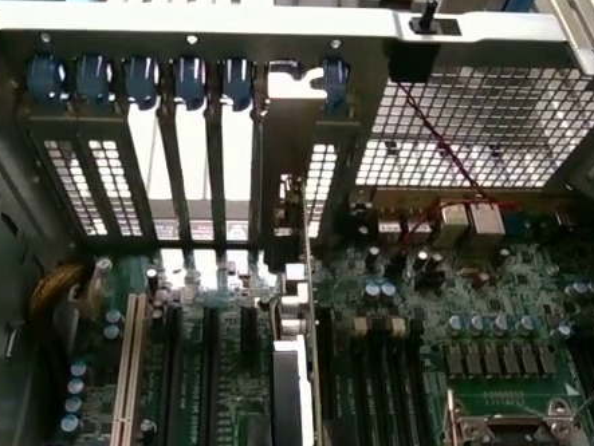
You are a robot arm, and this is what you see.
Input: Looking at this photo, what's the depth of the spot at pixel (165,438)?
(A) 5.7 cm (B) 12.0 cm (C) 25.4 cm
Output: (C) 25.4 cm
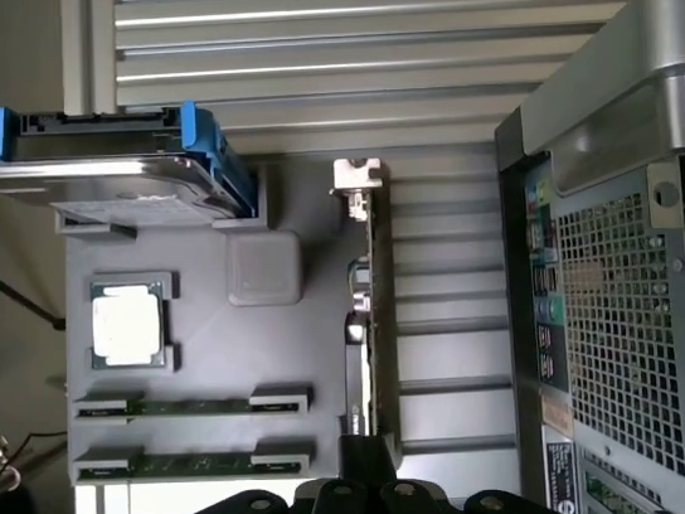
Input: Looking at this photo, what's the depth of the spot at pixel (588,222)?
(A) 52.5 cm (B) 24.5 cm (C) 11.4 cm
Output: (B) 24.5 cm
